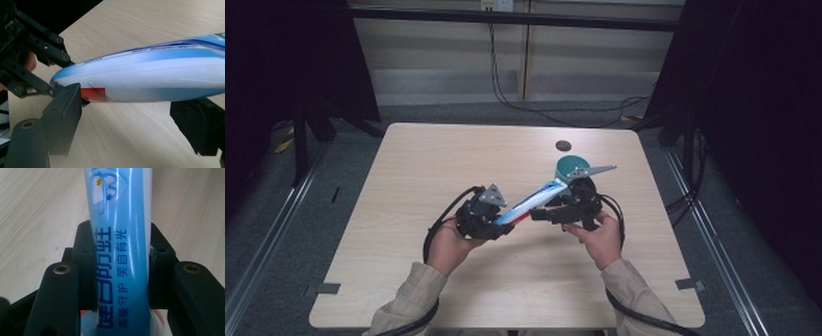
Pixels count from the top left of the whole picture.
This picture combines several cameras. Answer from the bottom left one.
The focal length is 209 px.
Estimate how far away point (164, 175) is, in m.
0.221
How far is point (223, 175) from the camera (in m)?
0.222
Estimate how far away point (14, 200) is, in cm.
20.7
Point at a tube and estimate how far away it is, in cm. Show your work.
Pixel: (121, 204)
Opposite edges: (91, 223), (149, 223)
Span in pixels = 149 - 91 = 58 px
Actual span: about 2.2 cm
Depth = focal length * actual span / span in pixels = 209 * 2.2 / 58 = 7.9 cm
